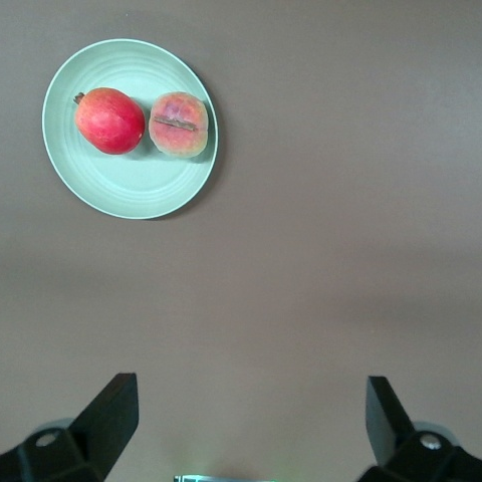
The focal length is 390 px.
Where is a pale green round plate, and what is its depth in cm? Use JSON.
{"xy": [144, 183], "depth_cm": 53.9}
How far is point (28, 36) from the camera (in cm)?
49.7
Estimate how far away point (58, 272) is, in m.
0.572
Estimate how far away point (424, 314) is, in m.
0.596
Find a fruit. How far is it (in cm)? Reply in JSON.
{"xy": [108, 117], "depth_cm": 45.4}
